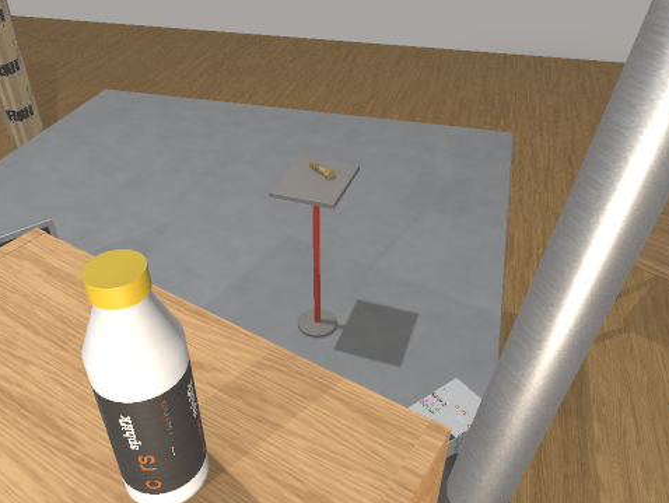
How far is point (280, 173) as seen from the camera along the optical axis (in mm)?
1349

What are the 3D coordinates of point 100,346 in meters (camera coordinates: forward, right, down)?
(0.286, -0.113, 0.046)

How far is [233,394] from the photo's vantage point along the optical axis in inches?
16.71

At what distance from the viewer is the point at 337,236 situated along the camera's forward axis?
45.40 inches

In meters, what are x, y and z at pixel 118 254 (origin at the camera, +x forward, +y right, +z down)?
(0.289, -0.105, 0.001)

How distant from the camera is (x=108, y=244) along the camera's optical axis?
1.124 metres

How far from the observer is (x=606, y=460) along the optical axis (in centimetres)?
178.8

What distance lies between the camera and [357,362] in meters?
0.893

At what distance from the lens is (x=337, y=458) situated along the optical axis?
38.4 cm

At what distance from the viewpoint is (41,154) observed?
1.413 m

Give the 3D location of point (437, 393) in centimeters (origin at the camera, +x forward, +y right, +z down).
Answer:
(75.0, 12.5, 17.4)

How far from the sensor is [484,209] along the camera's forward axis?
4.047 feet
